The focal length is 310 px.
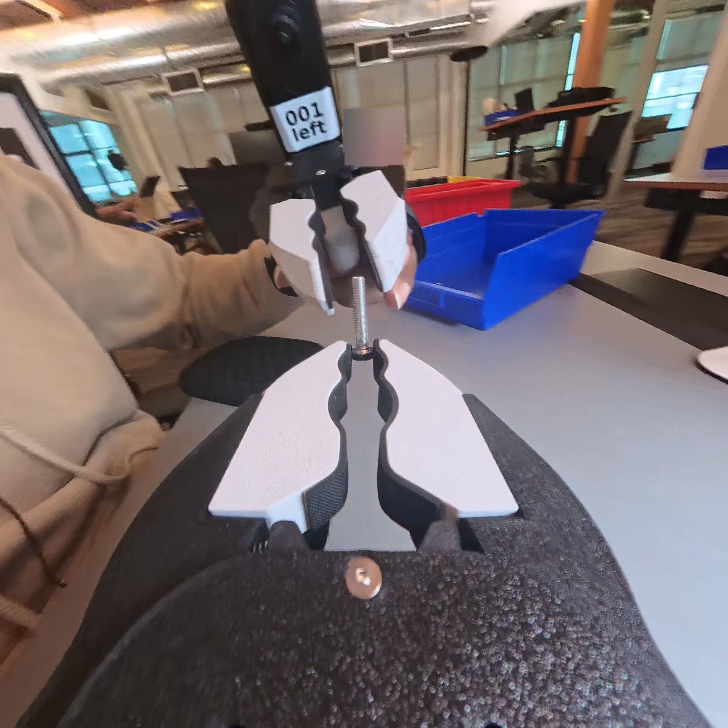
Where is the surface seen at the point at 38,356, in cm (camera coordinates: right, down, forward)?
(-25.5, -0.6, 23.9)

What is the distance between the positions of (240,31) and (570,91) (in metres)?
3.566

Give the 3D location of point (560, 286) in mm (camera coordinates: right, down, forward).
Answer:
(321, -126, 498)

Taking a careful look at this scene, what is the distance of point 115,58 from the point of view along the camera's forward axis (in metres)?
4.234

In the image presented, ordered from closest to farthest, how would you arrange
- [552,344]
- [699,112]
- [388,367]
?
[388,367], [552,344], [699,112]

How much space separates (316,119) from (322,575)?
0.246 metres

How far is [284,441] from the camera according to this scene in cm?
7.9

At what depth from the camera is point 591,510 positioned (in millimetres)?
195

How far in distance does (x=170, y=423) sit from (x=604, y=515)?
52.9 centimetres

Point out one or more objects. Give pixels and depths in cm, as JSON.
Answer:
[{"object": "bolt", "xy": [360, 315], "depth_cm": 12.6}, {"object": "tabletop", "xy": [551, 354], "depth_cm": 34.4}]

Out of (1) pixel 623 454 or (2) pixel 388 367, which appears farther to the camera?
(1) pixel 623 454

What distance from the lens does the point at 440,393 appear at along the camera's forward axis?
0.315 ft

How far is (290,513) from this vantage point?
6.5 centimetres

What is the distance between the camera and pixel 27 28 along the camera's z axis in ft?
12.217

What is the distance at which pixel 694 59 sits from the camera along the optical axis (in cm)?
397.4

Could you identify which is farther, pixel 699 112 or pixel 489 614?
pixel 699 112

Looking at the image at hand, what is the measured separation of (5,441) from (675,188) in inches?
93.35

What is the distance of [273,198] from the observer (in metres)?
0.190
